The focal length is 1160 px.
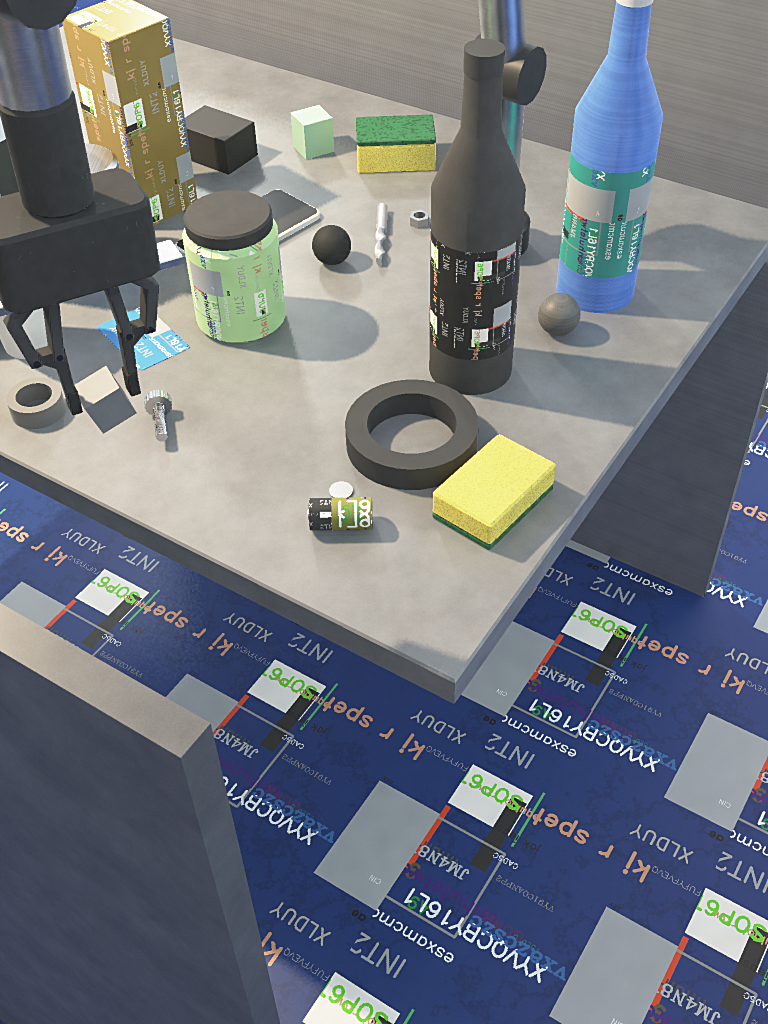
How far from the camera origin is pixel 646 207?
105.5 centimetres

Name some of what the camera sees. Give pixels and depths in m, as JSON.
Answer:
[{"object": "bolt", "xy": [158, 409], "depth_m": 1.009}]

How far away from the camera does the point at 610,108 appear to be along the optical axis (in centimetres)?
97.6

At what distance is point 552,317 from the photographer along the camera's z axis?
106.7 cm

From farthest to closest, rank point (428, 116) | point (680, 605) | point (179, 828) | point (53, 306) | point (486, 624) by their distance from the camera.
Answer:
point (680, 605) → point (428, 116) → point (486, 624) → point (53, 306) → point (179, 828)

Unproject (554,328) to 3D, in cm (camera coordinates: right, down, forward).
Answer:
(15.8, -17.0, 107.3)

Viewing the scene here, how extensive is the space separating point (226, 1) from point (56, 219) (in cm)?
102.8

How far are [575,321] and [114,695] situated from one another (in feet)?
2.26

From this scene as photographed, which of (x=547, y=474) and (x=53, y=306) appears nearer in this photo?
(x=53, y=306)

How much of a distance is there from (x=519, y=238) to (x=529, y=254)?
250 mm

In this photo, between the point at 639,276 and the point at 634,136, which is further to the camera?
the point at 639,276

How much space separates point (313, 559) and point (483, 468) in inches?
6.11

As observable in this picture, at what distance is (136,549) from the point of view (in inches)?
73.93

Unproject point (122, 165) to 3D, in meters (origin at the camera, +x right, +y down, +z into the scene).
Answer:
(-0.269, -0.357, 1.191)

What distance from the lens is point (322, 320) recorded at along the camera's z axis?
111.8 cm

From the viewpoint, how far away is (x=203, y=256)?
102.4 cm

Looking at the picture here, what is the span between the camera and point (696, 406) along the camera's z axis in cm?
155.9

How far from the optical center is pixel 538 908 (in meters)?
1.45
